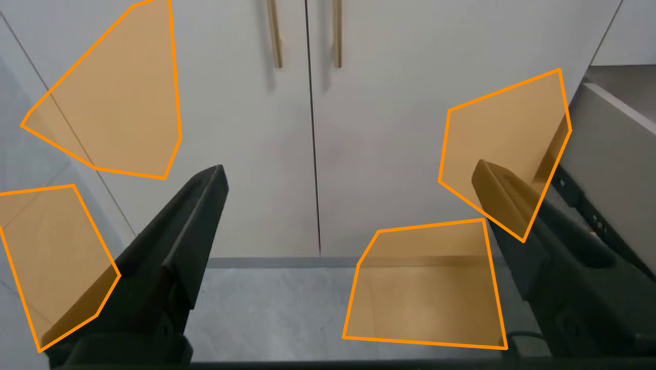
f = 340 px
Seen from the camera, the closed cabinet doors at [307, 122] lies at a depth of 0.524 m.
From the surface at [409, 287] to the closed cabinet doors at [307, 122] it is 0.486 m.
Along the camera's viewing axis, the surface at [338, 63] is 0.446 m out.
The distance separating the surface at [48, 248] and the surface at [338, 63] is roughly 0.543 m.
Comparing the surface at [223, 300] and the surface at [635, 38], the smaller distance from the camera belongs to the surface at [635, 38].
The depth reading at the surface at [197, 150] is 0.553 m.
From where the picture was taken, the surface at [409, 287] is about 0.790 m away.
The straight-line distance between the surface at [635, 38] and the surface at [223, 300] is 0.865 m.
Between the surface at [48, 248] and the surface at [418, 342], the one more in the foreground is the surface at [48, 248].
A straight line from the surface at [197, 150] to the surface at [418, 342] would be 0.575 m long.
